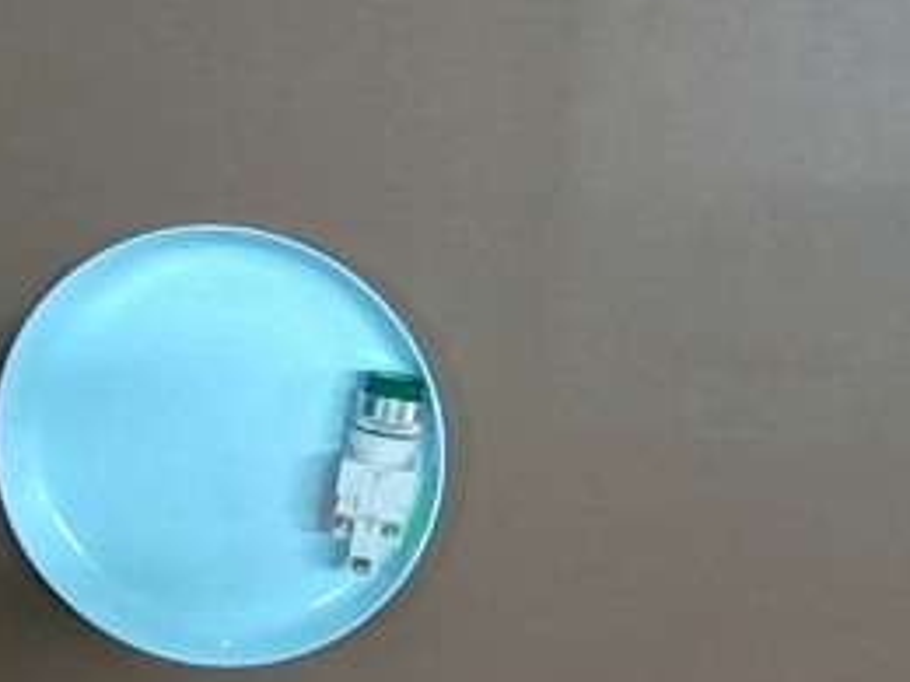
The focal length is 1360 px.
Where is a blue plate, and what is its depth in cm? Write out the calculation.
Position in the image: (176, 382)
Endpoints: (218, 229), (218, 666)
Span in the image = 666 - 229 = 437 px
Physical span ≈ 18.3 cm
Depth = focal length × physical span / span in the image = 1360 × 18.3 / 437 = 57.0 cm
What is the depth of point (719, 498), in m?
0.578
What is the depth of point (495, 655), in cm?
59.3
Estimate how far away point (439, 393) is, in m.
0.567
